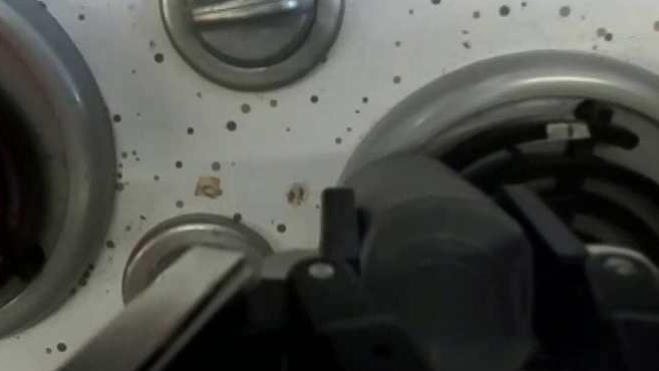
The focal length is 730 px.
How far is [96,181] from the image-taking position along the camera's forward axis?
0.228 metres

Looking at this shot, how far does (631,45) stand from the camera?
0.710 ft

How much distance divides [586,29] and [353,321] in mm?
147

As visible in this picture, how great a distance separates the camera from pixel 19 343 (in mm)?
256

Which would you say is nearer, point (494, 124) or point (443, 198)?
point (443, 198)

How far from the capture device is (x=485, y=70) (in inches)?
8.49

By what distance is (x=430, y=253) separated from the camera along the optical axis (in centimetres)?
14.8

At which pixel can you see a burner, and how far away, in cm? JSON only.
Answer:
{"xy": [578, 168], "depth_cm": 21.2}

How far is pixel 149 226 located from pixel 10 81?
0.206 feet

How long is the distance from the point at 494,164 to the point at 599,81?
3.8cm

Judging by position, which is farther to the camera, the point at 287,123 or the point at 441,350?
the point at 287,123

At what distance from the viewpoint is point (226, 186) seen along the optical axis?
0.235 m

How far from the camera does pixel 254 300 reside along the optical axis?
0.125 m

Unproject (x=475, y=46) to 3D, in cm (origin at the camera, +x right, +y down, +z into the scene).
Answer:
(4.3, -4.2, 21.8)

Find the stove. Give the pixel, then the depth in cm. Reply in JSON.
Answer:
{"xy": [273, 132], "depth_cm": 22.8}

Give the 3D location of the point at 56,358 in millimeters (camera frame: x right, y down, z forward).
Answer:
(-96, 61, 257)

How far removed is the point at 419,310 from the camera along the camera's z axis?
0.482 ft

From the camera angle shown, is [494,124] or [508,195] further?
[494,124]

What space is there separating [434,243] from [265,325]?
4.5 centimetres
